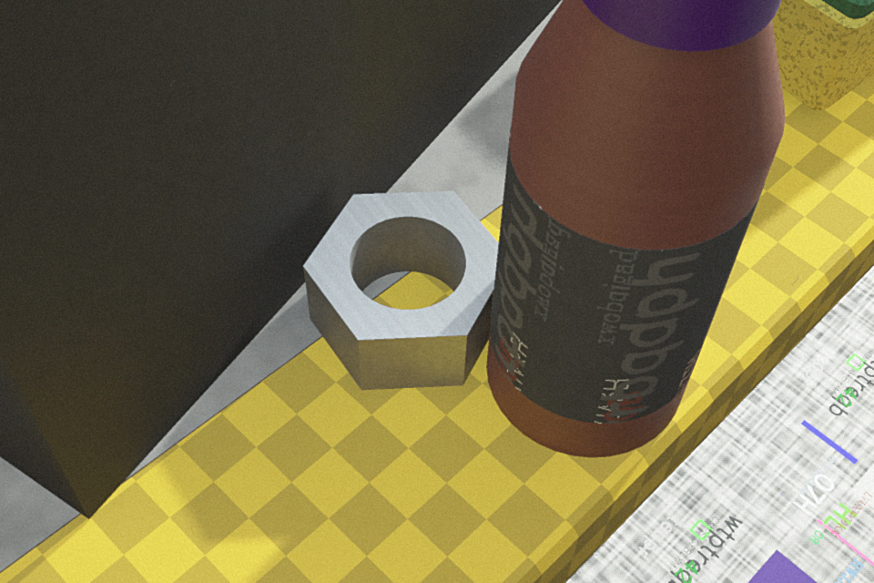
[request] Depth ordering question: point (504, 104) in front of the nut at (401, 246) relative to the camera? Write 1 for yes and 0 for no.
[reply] 0
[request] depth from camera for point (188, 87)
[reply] 19.1 centimetres.
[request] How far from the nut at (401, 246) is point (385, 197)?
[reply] 1.3 centimetres.
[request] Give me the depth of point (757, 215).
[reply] 28.3 centimetres.
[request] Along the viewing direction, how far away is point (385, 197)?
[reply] 25.7 centimetres.
